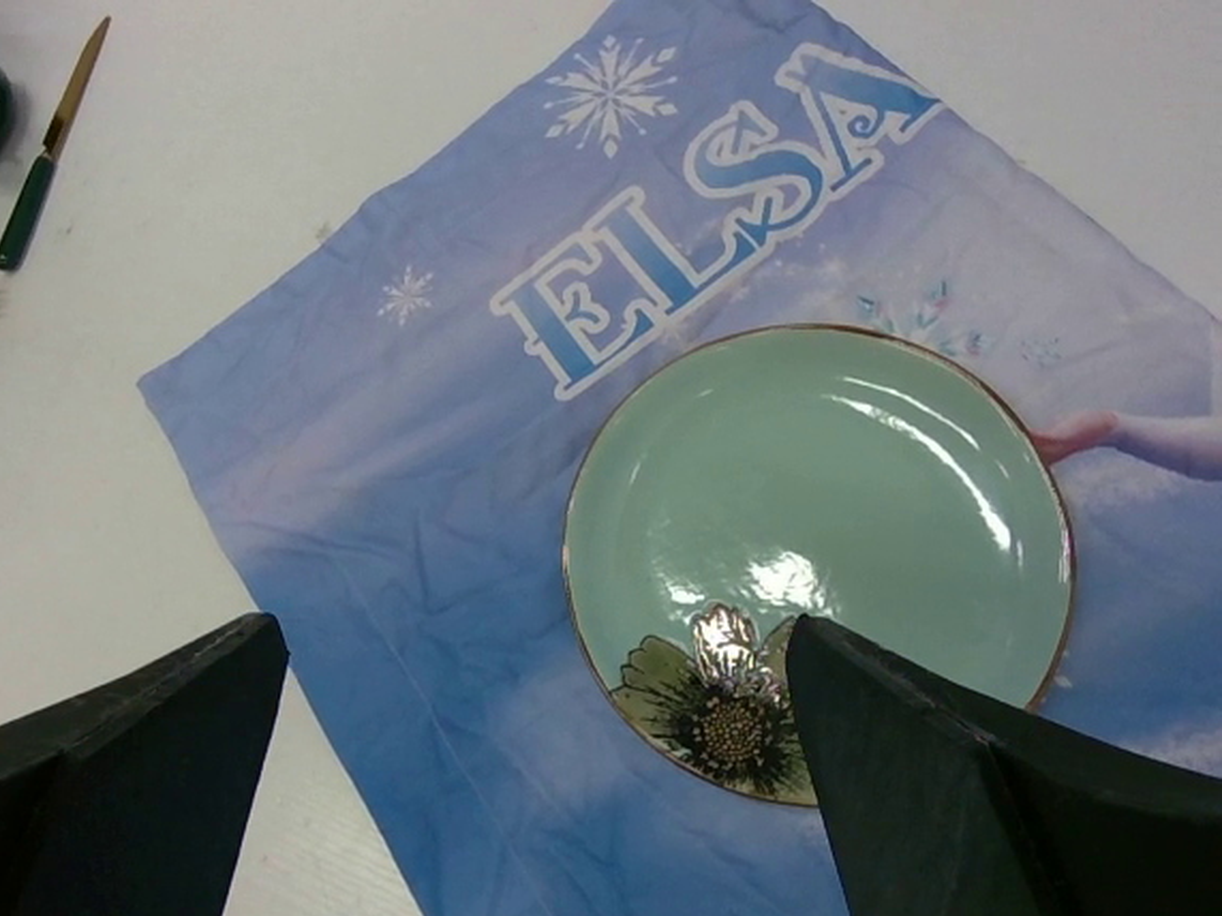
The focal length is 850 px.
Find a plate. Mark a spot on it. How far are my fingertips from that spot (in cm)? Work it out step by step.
Where the fingertips would meet: pixel (530, 628), depth: about 14.9 cm
Plate: pixel (801, 469), depth: about 36.3 cm
Forward = object depth - fingertip depth = 36.3 - 14.9 = 21.4 cm
Right of the fingertips: about 11.7 cm
Down from the fingertips: about -3.8 cm
Distance = sqrt(forward^2 + right^2 + down^2) = sqrt(21.4^2 + 11.7^2 + (-3.8)^2) = 24.7 cm
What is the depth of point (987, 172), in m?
0.373
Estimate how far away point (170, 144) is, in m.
0.528
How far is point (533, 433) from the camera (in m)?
0.403
